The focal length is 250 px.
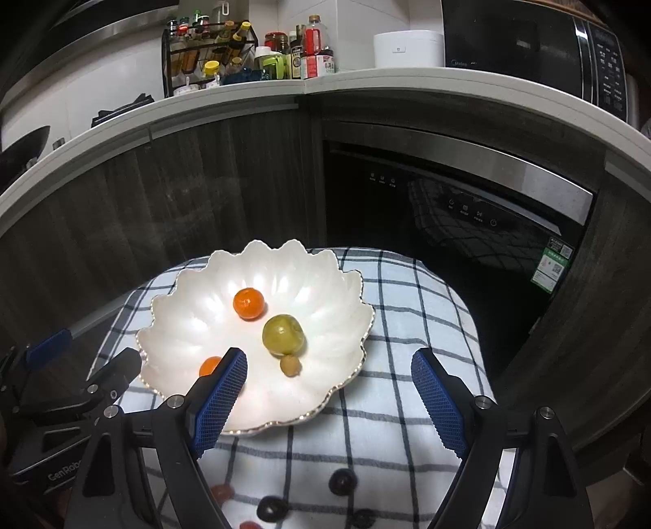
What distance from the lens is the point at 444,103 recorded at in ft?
0.97

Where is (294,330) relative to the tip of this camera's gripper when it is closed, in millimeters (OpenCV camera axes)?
(-38, 19, 141)

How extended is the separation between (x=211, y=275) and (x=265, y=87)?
1.404ft

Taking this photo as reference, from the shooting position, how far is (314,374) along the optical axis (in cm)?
26.5

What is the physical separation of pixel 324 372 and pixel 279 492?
0.14 meters

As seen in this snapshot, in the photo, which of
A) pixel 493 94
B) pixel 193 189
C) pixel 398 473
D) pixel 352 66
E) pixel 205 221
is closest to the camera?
pixel 398 473

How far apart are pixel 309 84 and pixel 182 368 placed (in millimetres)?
623

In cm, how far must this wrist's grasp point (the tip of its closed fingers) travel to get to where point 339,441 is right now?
14.7

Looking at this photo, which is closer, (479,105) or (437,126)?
(479,105)

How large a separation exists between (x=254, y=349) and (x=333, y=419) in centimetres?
13.2

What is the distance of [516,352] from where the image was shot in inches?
14.59

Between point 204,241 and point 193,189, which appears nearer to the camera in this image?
point 193,189

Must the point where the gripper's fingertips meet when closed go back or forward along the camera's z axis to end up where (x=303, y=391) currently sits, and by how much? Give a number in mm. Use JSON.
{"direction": "forward", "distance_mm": 119}

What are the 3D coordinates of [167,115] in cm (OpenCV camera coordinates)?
(-31.4, -32.0, 33.2)

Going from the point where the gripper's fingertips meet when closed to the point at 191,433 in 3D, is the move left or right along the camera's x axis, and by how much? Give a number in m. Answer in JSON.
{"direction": "left", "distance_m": 0.044}

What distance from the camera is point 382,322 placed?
1.072ft

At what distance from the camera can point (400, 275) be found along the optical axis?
1.286 ft

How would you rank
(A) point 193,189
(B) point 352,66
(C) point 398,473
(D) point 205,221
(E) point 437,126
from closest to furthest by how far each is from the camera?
(C) point 398,473 → (E) point 437,126 → (A) point 193,189 → (D) point 205,221 → (B) point 352,66

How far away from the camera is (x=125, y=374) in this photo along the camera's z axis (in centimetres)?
9.9

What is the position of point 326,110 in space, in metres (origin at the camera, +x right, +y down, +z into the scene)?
(-0.005, -0.408, 0.506)

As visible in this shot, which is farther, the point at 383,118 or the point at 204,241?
the point at 204,241

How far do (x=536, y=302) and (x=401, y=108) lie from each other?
41.3 cm

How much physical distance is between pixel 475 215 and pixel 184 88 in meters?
0.82

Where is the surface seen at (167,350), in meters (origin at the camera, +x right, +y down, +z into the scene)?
(-0.204, 0.089, 0.261)

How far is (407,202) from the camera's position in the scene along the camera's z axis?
0.46 meters

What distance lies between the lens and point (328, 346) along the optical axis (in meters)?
0.29

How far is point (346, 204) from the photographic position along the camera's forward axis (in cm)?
61.6
